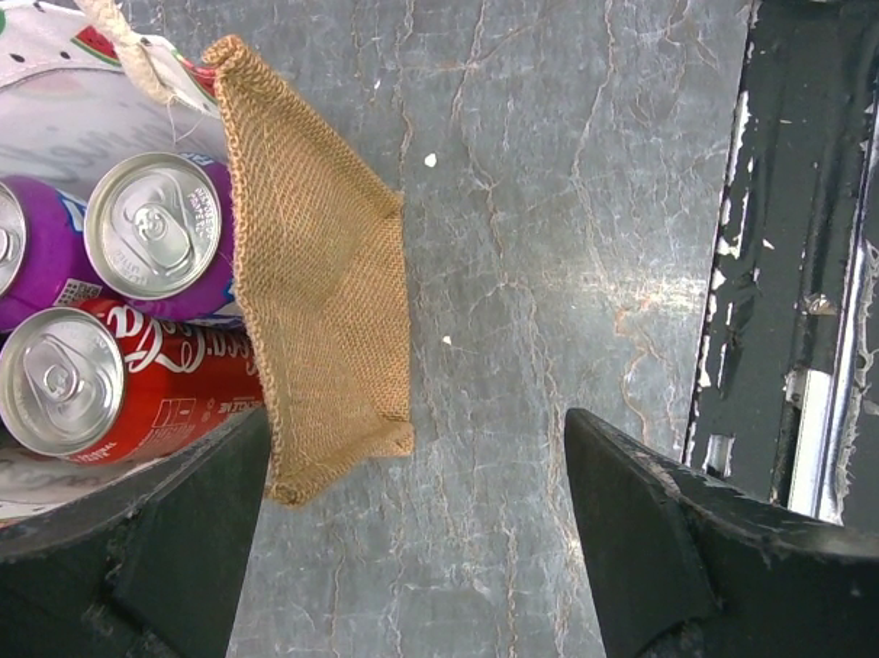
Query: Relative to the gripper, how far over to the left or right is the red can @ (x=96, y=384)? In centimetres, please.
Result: 11.4 centimetres to the left
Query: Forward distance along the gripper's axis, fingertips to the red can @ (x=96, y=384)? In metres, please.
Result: approx. 0.038 metres
